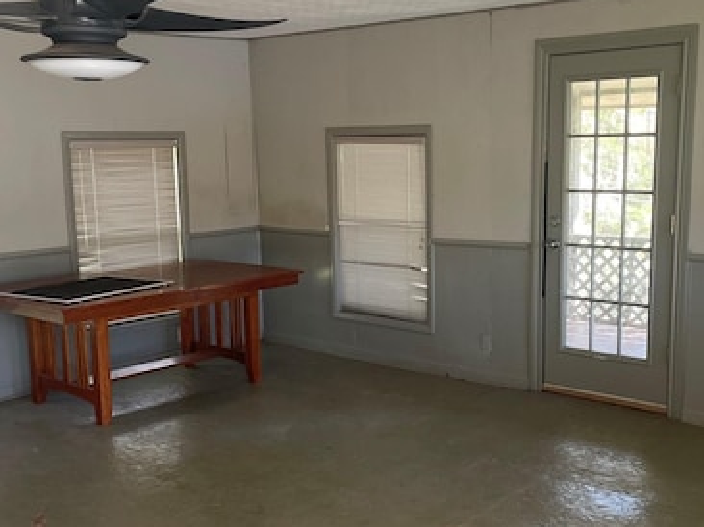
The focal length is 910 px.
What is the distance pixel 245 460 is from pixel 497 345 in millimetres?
2073

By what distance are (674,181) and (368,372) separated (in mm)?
2481

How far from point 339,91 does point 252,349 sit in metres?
1.99

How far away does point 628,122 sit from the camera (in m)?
5.25

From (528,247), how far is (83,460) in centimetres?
293

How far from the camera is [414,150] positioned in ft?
20.7

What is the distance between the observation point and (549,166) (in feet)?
18.4

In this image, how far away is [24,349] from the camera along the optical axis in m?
5.96

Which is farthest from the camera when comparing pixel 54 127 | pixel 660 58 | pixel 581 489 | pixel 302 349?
pixel 302 349

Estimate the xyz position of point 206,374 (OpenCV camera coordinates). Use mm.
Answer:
(-1022, 782, 6419)

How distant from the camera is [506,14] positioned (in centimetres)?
568

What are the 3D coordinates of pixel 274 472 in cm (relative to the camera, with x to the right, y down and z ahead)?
(-39, 103, 448)

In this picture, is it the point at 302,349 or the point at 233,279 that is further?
the point at 302,349

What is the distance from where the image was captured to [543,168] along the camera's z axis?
5605 millimetres

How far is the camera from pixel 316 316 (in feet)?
23.3

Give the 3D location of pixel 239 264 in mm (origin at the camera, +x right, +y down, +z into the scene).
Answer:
(-822, 11, 6708)

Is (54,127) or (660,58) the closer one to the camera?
(660,58)

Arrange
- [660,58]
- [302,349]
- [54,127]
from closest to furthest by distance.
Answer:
[660,58], [54,127], [302,349]

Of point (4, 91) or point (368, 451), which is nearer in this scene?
point (368, 451)

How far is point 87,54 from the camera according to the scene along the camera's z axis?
305 cm

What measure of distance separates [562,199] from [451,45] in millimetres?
1271

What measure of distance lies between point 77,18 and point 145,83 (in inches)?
141

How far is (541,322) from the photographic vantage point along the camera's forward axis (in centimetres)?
576
